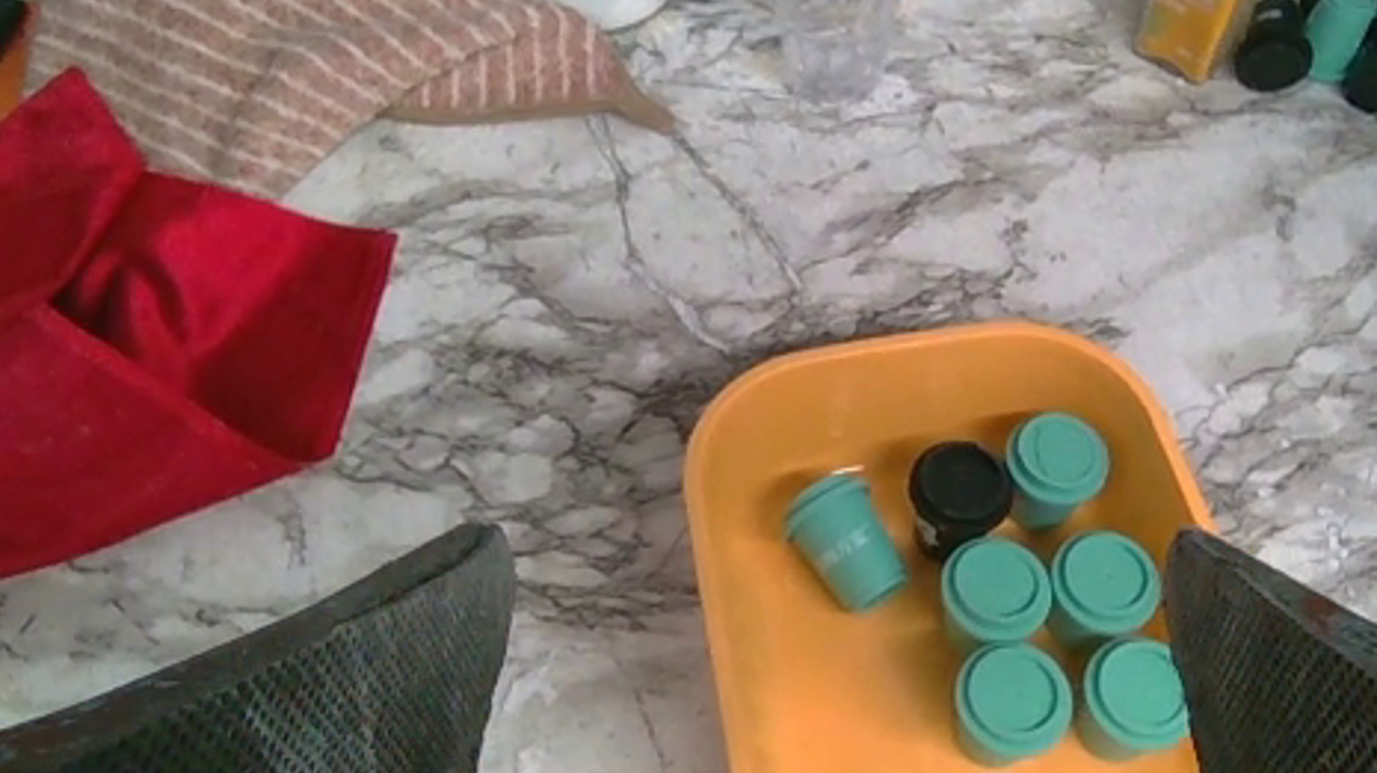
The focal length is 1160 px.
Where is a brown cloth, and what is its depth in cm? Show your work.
Position in the image: (238, 66)
Edges: (32, 60), (652, 102)
Size in the image = √((652 - 32)² + (102 - 60)²) = 621 px
Physical size ≈ 26.5 cm
Distance = focal length · physical size / size in the image = 1160 · 26.5 / 621 = 49.5 cm
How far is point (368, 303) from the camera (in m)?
0.477
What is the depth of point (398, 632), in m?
0.115
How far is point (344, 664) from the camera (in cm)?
10.3
